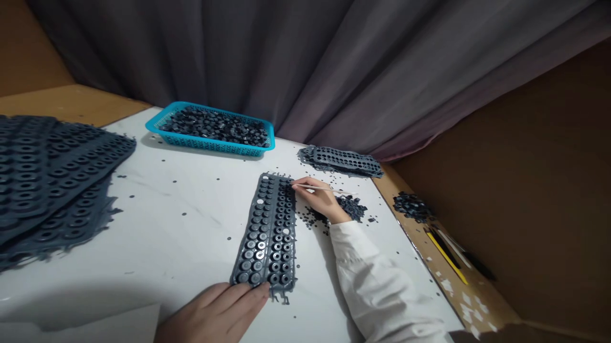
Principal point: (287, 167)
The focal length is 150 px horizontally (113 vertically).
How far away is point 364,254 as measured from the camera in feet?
0.788

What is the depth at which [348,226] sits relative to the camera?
26.8 cm

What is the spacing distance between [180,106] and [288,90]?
301mm

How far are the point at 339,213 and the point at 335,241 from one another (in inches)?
2.65

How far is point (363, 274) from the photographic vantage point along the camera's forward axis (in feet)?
0.754

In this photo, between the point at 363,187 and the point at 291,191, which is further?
the point at 363,187

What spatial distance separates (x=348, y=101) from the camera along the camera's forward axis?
43.5 cm

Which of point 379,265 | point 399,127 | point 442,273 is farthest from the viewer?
point 399,127

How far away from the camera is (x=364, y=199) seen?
17.81 inches

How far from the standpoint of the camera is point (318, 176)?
0.462 m

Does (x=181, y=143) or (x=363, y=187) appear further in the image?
(x=363, y=187)

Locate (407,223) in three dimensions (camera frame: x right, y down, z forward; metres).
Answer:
(0.346, 0.213, 0.430)

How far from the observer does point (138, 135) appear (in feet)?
1.128

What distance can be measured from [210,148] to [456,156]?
0.906 m

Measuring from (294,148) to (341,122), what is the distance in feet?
0.648

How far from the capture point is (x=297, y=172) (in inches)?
17.37

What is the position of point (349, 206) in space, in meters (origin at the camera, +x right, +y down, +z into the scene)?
(0.164, 0.133, 0.393)

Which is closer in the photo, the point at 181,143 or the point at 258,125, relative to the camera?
the point at 181,143

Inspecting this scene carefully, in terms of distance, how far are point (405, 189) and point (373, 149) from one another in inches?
9.38

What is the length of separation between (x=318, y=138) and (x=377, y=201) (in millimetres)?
350

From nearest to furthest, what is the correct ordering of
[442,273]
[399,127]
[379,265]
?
[379,265] < [442,273] < [399,127]

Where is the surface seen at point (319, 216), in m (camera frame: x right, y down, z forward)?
(0.075, 0.150, 0.348)

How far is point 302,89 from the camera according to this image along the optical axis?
392 mm
